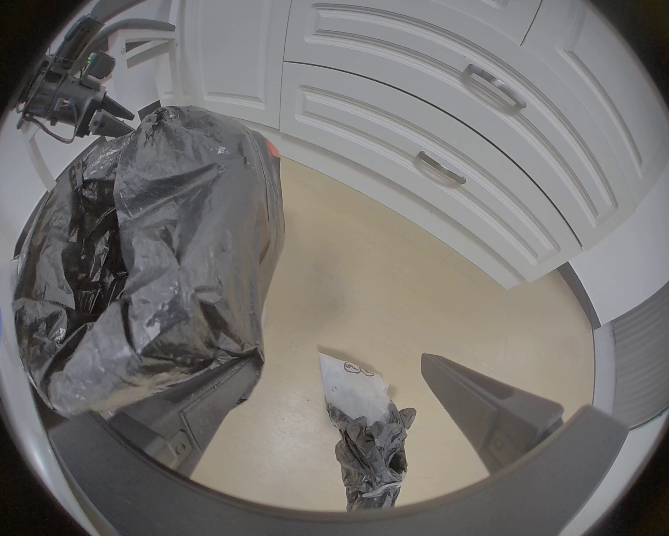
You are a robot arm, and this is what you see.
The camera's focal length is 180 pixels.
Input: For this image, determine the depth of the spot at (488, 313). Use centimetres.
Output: 37.0cm
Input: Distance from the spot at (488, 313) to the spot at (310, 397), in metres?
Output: 0.460m
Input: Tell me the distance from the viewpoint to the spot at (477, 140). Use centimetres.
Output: 22.1cm
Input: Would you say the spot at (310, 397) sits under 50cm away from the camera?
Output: Yes
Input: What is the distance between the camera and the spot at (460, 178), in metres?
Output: 0.284m
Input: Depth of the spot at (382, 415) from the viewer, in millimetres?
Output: 170mm
